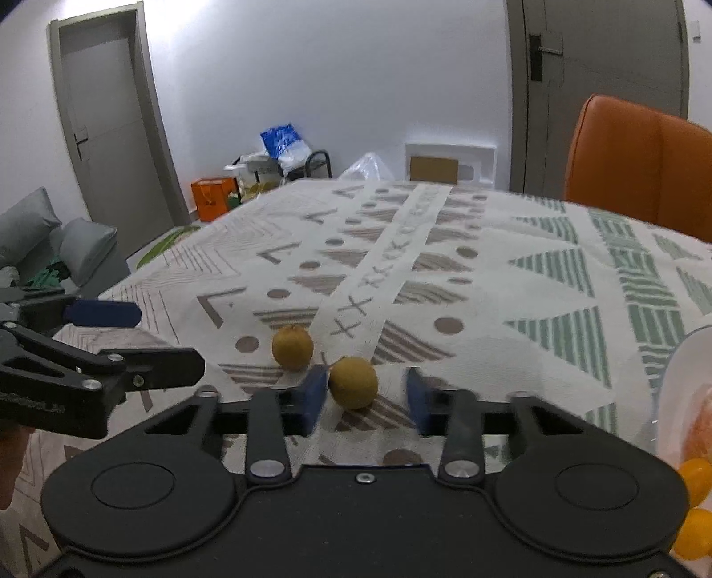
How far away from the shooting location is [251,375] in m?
0.194

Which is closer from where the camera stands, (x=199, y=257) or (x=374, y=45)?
(x=199, y=257)

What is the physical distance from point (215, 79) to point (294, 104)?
0.742 metres

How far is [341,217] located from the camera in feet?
1.193

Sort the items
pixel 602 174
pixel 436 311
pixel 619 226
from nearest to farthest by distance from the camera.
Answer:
pixel 436 311 → pixel 619 226 → pixel 602 174

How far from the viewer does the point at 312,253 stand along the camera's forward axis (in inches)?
11.87

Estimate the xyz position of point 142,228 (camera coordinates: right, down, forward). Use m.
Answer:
(-1.798, -0.523, 2.199)

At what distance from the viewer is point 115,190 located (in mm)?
1896

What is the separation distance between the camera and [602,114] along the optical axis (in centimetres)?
42.7

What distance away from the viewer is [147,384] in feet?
0.377

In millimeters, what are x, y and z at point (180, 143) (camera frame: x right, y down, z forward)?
(-1509, -1219, 2195)

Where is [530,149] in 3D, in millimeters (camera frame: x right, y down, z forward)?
(760, -668, 1296)

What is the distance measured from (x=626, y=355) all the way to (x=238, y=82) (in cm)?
233.7

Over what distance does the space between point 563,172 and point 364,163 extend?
96.6 centimetres

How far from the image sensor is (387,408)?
6.54 inches

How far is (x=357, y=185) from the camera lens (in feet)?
1.492

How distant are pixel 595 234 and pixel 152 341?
426 millimetres

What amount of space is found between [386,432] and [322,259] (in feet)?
0.573

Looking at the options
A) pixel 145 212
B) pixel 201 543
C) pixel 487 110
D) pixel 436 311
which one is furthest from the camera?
pixel 145 212

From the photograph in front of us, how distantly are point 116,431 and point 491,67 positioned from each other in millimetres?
1659

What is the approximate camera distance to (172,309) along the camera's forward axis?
0.833 ft

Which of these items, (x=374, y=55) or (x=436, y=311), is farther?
(x=374, y=55)

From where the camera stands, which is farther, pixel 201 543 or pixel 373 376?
pixel 373 376
